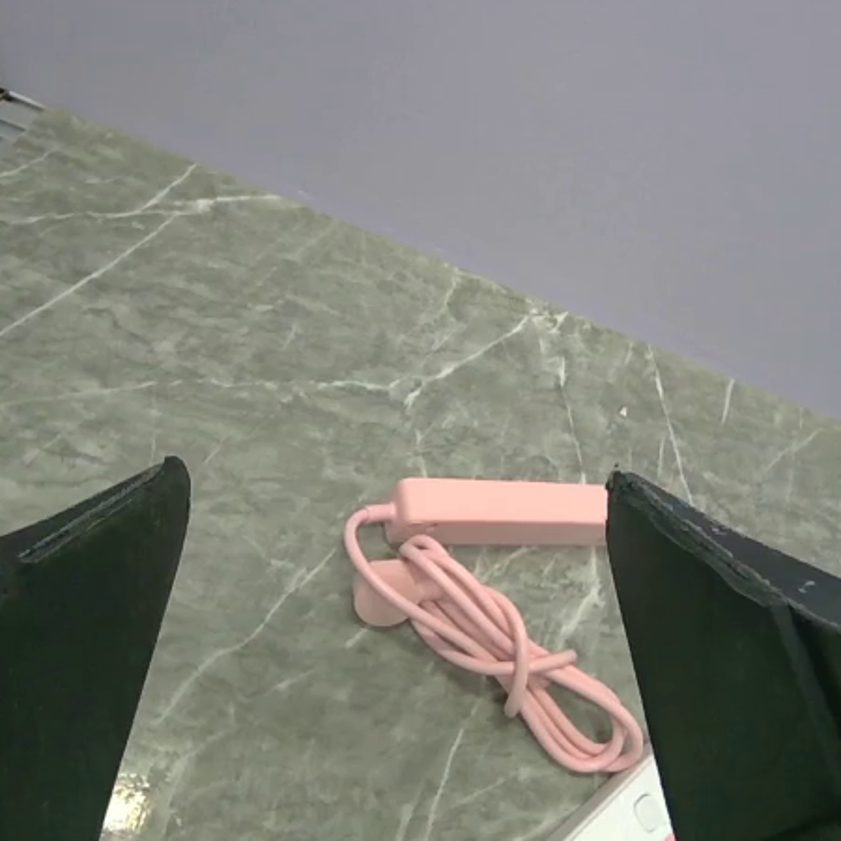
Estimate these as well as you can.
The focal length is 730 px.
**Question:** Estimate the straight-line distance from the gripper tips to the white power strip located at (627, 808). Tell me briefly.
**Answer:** It measures 32.3cm.

